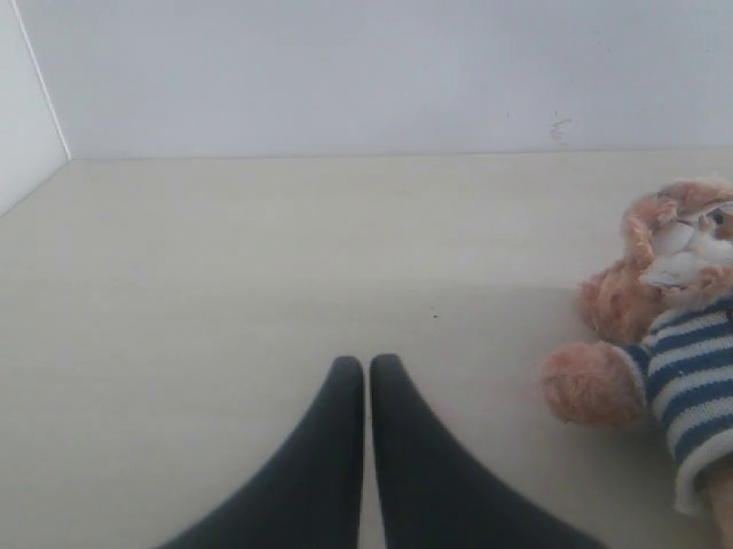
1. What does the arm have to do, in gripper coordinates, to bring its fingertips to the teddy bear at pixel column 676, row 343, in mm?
Go 158 millimeters right, 76 millimeters down and 156 millimeters forward.
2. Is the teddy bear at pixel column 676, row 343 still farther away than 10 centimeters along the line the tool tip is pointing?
Yes
